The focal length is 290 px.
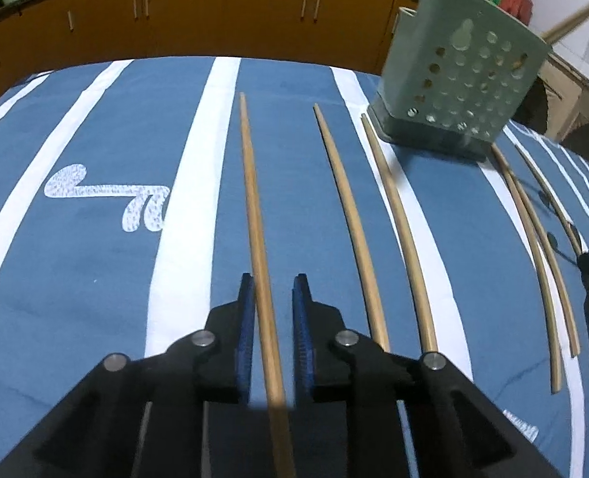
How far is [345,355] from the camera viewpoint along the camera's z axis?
0.075m

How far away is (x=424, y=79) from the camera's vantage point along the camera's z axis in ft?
0.571

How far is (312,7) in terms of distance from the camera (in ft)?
3.144

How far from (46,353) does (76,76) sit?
0.310 meters

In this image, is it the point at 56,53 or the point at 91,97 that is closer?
the point at 91,97

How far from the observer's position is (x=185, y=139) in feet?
0.607

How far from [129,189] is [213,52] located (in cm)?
130.0

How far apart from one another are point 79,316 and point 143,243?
5.2cm

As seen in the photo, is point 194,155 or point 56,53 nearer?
point 194,155

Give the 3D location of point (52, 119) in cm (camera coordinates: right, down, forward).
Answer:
(-22.2, -10.5, 17.8)

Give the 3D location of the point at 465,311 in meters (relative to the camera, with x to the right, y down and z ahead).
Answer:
(0.099, 0.044, 0.143)

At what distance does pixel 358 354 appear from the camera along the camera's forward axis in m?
0.074

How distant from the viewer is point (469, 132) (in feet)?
0.706

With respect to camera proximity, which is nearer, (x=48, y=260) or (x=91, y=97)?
(x=48, y=260)

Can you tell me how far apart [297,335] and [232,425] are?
0.162ft

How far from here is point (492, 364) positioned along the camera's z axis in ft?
0.412

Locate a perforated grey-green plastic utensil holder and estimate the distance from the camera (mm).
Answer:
[458,72], 165 mm

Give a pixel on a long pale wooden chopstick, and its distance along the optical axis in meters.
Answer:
(258,246), 0.145 meters

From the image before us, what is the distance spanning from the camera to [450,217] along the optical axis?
0.185 m
